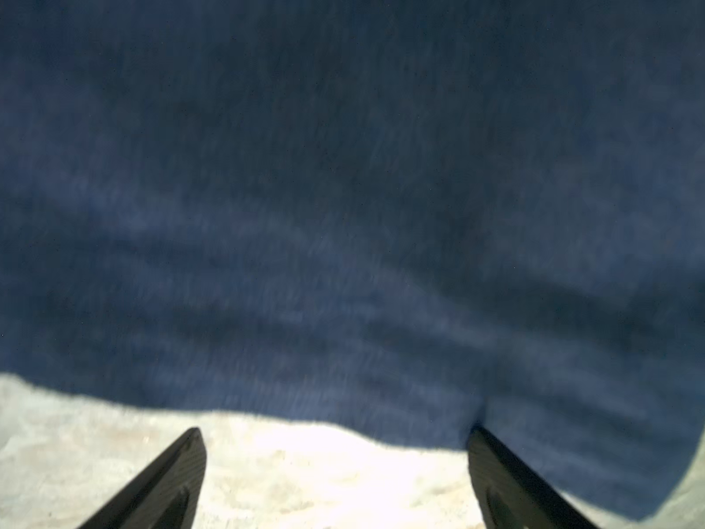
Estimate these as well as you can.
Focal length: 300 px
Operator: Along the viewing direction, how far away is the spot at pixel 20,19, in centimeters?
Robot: Roughly 5.8 centimeters.
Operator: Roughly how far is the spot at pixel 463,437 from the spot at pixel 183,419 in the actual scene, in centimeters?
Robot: Around 12.0 centimeters, point to point.
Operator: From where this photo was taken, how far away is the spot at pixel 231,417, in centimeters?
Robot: About 12.6 centimeters from the camera.
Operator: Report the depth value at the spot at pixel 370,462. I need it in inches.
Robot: It's roughly 6.1 inches from the lens.
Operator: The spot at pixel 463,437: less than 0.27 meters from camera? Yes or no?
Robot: yes
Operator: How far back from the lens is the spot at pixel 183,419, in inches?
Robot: About 4.8 inches.
